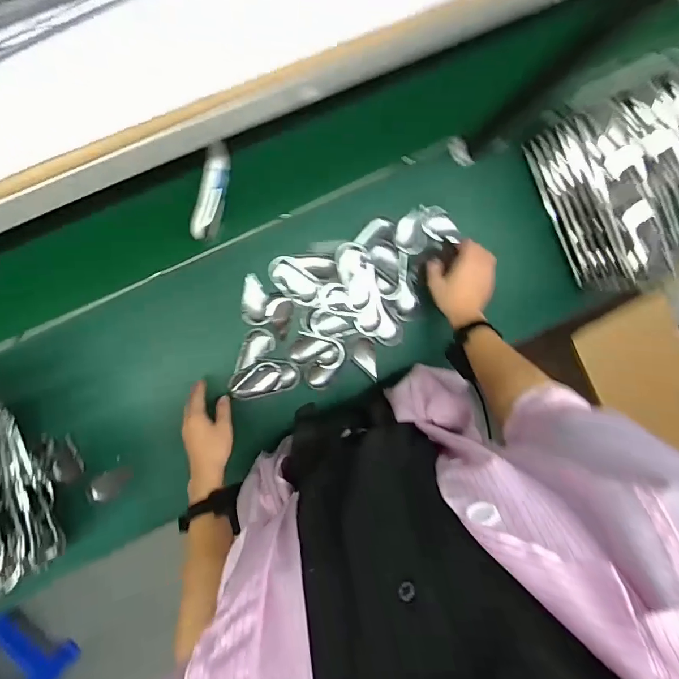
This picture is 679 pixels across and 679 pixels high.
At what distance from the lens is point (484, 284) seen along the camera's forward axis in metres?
0.693

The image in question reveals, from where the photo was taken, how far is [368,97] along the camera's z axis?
2.290 feet

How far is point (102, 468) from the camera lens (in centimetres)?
73.7

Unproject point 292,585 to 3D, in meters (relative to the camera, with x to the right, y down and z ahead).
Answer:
(-0.031, 0.162, 0.272)

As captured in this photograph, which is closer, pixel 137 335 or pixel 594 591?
pixel 594 591

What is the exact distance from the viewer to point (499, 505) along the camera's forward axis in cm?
26.9

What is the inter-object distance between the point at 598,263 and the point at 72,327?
972mm

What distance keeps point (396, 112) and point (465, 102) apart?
12.0 centimetres

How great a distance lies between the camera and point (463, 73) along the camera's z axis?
23.97 inches

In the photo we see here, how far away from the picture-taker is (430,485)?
0.311 m

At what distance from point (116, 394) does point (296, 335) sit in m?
0.359

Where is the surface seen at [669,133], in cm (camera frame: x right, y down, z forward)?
(58.9, -36.7, 73.8)

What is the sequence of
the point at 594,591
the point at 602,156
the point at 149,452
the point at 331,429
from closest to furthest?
the point at 594,591
the point at 331,429
the point at 602,156
the point at 149,452

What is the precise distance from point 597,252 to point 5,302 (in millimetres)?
1021

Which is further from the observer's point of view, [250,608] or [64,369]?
[64,369]

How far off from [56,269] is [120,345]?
0.545 ft

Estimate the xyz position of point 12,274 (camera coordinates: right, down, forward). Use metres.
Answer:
(-0.519, -0.103, 0.656)

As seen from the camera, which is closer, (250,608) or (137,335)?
(250,608)

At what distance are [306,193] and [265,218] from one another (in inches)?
3.73

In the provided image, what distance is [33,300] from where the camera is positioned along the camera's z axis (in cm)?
69.5

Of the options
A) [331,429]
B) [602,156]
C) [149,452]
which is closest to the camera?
[331,429]

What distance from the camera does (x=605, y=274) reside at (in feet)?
2.540

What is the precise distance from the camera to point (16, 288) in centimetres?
66.7
